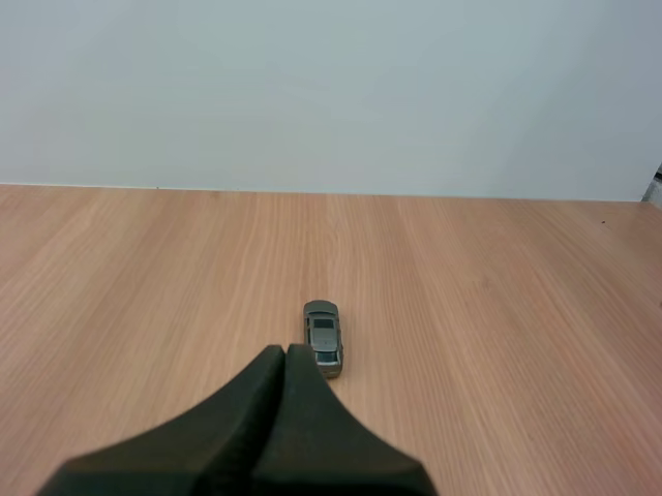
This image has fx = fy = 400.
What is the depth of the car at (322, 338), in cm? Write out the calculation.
Physical size ≈ 2.4 cm
Edge pixels: (304, 341), (340, 337)
Size in the image = √((340 − 304)² + (341 − 337)²) = 36 px
Distance from the camera = focal length × physical size / size in the image = 400 × 2.4 / 36 = 26.7 cm
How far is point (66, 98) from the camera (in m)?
0.42
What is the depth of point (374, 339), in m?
0.30
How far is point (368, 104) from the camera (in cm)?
43.0
